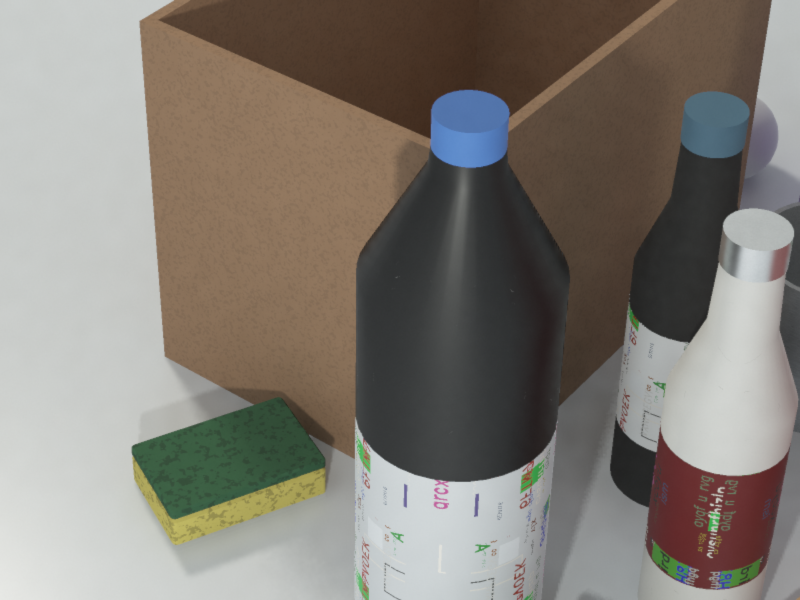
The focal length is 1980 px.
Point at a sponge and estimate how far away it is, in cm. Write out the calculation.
Location: (228, 470)
Edge pixels: (145, 498), (311, 439)
Size in pixels = sqrt((311 - 145)^2 + (498 - 439)^2) = 176 px
Physical size: about 9.1 cm
Distance = focal length * physical size / size in pixels = 1980 * 9.1 / 176 = 102.4 cm
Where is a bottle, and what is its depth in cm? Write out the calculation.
Location: (458, 374)
Edge pixels: (356, 344), (563, 346)
Size in pixels = sqrt((563 - 356)^2 + (346 - 344)^2) = 207 px
Physical size: about 8.5 cm
Distance = focal length * physical size / size in pixels = 1980 * 8.5 / 207 = 81.3 cm
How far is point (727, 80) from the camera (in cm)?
111.0
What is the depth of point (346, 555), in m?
1.008
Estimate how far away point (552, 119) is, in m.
0.949
